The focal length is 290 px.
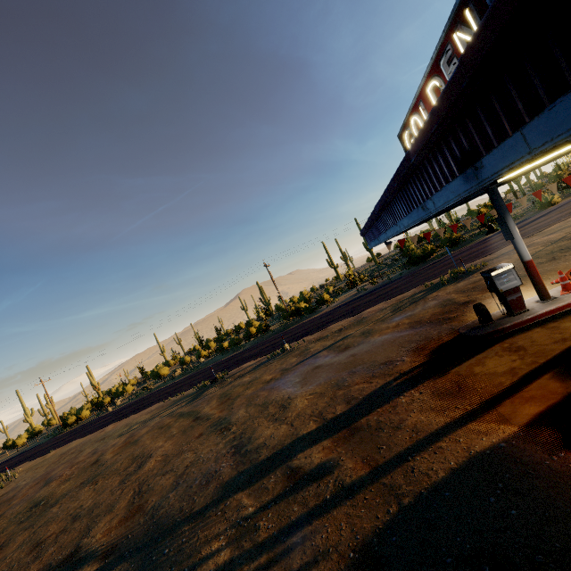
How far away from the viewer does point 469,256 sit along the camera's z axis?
20.8 m

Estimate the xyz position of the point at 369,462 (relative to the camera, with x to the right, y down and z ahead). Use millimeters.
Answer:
(1742, 3659, 5898)

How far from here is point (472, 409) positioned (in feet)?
19.8

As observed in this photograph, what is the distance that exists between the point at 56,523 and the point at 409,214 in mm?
15918

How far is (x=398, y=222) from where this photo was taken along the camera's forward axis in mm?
5672

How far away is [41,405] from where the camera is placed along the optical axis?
67.8 meters

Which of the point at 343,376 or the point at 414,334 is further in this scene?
the point at 414,334

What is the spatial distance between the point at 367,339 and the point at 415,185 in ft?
36.4

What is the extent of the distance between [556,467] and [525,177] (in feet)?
181

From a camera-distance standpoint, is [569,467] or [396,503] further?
[396,503]

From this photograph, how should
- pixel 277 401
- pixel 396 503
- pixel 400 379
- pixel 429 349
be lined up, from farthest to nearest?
pixel 277 401 → pixel 429 349 → pixel 400 379 → pixel 396 503

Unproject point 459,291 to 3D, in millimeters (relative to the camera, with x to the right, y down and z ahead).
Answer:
(8714, 291, 14336)

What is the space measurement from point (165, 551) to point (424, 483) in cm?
573

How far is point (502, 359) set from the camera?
7.21 m

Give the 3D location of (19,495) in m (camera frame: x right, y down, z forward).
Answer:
(-16.46, 12.98, 17.64)

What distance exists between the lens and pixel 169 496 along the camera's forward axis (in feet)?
27.9

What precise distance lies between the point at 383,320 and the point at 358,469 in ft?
35.8

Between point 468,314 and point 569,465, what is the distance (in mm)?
7905

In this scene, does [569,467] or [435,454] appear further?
[435,454]

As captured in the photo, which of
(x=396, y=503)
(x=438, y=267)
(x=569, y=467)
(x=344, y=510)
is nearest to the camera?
(x=569, y=467)

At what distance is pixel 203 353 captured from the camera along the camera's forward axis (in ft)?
149

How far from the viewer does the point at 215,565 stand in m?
5.21

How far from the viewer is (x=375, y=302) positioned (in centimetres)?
2144
